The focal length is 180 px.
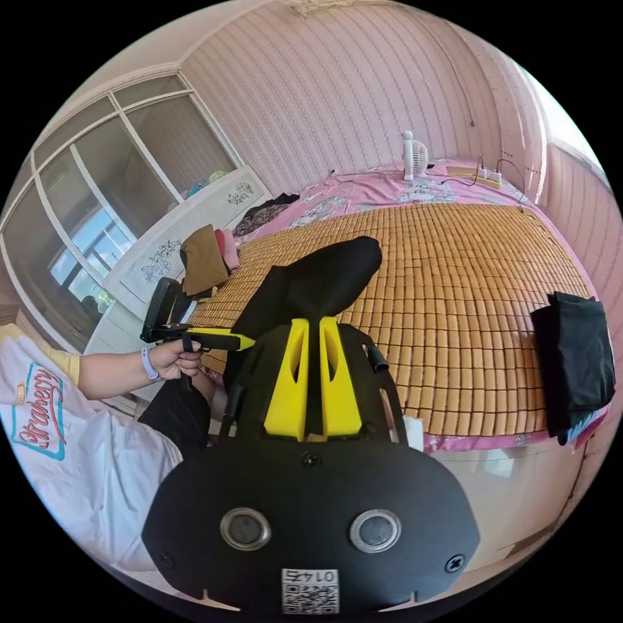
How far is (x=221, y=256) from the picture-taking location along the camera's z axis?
0.854 m

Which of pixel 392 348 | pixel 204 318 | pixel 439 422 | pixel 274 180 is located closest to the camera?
pixel 439 422

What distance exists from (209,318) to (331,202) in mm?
959

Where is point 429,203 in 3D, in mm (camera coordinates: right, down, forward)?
(501, -493, 596)

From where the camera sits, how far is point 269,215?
126.3 centimetres

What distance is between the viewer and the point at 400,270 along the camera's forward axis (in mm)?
454

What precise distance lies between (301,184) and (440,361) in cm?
207.5

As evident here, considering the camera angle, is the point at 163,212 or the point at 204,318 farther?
the point at 163,212

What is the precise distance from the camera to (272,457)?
0.146 ft

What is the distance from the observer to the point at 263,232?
1.144m

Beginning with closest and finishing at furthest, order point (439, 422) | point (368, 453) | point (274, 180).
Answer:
point (368, 453) → point (439, 422) → point (274, 180)

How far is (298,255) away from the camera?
73.4cm

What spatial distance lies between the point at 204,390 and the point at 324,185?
165.2cm

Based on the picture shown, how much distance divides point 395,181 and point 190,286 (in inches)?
51.37

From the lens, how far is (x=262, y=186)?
1.702m

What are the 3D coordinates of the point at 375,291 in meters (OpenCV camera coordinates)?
(0.160, -0.069, 0.447)

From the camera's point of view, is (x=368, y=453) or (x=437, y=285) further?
(x=437, y=285)

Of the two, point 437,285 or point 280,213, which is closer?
point 437,285

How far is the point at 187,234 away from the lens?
1.184 metres

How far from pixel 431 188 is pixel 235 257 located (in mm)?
1117

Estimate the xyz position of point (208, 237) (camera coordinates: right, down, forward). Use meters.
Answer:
(-0.546, -0.420, 0.811)

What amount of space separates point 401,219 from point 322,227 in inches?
14.46

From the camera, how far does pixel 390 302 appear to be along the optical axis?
0.409m
